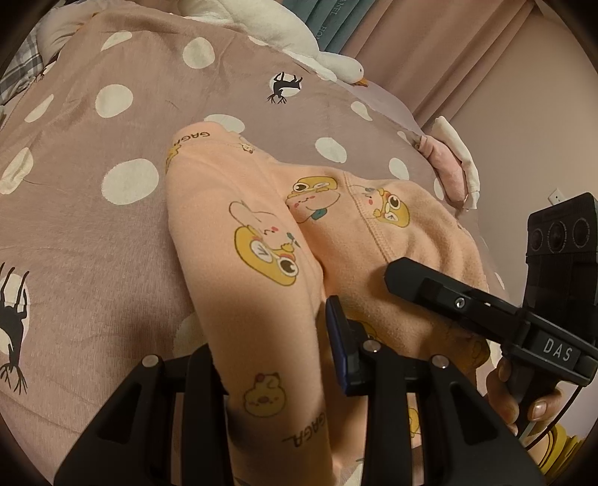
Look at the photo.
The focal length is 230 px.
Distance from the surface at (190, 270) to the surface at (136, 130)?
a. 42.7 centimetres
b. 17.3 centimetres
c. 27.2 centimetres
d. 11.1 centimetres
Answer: c
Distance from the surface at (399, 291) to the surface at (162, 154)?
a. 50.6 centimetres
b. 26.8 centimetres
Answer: b
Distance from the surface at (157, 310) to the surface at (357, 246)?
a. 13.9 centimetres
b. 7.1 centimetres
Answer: a
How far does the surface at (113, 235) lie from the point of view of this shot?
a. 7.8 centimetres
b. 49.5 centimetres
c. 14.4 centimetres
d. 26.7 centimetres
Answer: c
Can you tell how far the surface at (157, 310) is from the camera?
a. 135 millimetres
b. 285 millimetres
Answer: a
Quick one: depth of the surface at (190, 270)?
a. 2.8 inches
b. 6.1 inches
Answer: a
